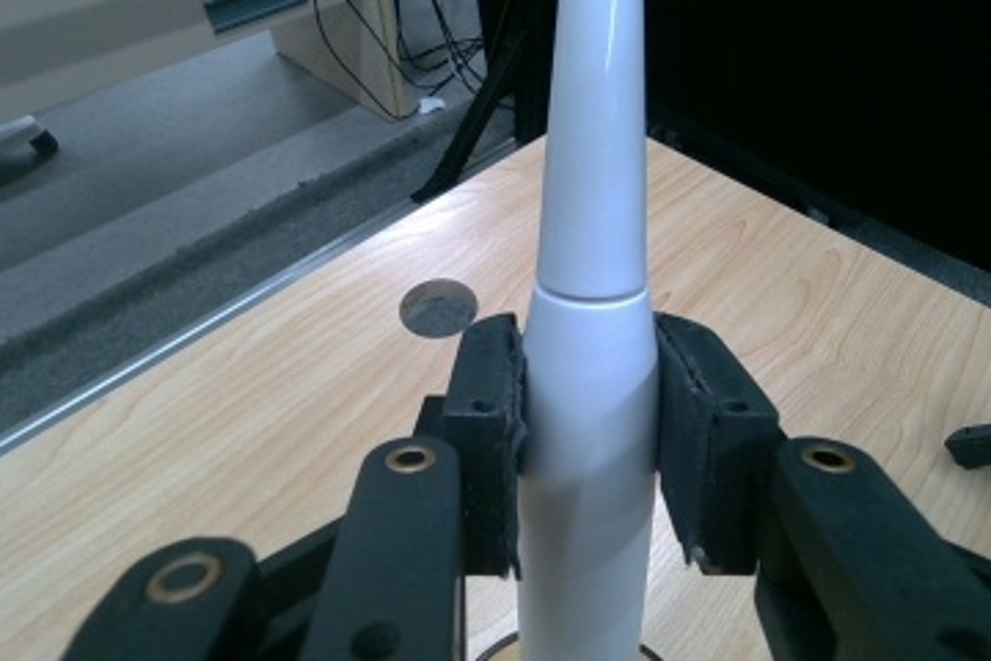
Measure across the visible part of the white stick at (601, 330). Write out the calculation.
Actual span ≈ 1.9 cm
Edge pixels: (527, 329), (653, 331)
Span in the image = sqrt((653 - 527)^2 + (331 - 329)^2) = 126 px
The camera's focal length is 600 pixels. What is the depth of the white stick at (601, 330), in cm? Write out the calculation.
Depth = focal length * actual span / span in the image = 600 * 1.9 / 126 = 9.0 cm
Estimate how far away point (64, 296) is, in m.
1.167
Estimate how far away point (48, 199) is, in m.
1.348
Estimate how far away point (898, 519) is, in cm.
6.0
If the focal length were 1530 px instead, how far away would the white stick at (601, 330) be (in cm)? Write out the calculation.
Depth = focal length * actual span / span in the image = 1530 * 1.9 / 126 = 23.1 cm
